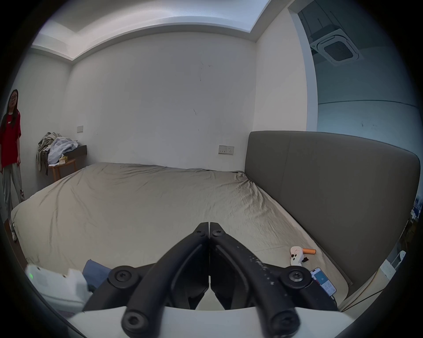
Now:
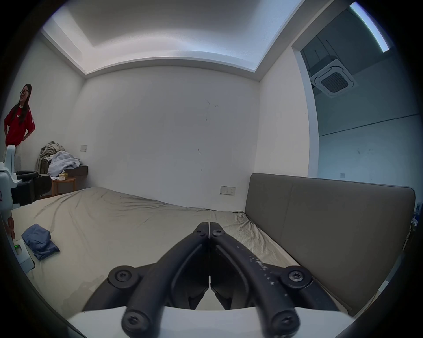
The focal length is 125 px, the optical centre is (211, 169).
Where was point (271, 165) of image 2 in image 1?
[270, 122]
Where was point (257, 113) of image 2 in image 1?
[254, 72]
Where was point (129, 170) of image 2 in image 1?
[127, 139]
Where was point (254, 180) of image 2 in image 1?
[253, 139]
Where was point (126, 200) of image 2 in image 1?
[126, 168]
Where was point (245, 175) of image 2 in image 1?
[243, 134]
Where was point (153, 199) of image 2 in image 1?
[152, 164]
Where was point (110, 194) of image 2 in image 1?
[110, 166]
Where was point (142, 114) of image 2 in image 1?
[134, 83]
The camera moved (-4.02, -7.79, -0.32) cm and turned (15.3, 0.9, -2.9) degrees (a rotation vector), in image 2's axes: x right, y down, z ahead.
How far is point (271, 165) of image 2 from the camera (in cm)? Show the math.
Match in image 1: (270, 122)
Lens distortion: too large to triangulate
Depth by eye ≈ 107.9 cm
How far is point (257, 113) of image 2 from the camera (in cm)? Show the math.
Match in image 1: (254, 72)
Lens distortion: too large to triangulate
Depth by eye ≈ 145.3 cm
